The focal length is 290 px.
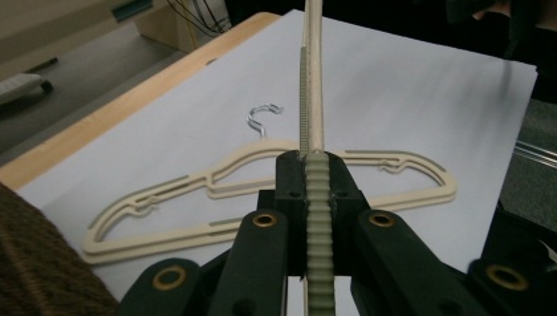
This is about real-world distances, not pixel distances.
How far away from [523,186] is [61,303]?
1.53 metres

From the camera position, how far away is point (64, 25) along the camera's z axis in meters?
1.20

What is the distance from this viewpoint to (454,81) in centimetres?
46.6

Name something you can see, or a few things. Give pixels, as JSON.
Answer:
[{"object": "beige plastic hanger", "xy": [314, 79]}]

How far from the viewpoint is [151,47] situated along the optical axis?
73.40 inches

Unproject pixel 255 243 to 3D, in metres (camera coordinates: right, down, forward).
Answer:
(-0.005, 0.019, 0.065)

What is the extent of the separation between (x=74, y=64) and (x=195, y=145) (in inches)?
74.06

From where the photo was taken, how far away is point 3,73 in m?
1.11

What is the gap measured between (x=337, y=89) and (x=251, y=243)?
0.44 meters

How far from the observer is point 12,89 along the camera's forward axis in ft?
4.72

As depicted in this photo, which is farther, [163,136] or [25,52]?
[25,52]

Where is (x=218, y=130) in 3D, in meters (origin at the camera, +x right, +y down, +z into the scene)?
(-0.089, -0.040, 0.425)

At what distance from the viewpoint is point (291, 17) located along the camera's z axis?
65.9 cm

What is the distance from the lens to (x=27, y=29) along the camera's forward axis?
1110 millimetres

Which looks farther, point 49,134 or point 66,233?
point 49,134

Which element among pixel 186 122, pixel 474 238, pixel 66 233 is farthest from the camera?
pixel 186 122

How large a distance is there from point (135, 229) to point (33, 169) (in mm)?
227

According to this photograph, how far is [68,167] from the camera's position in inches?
15.51
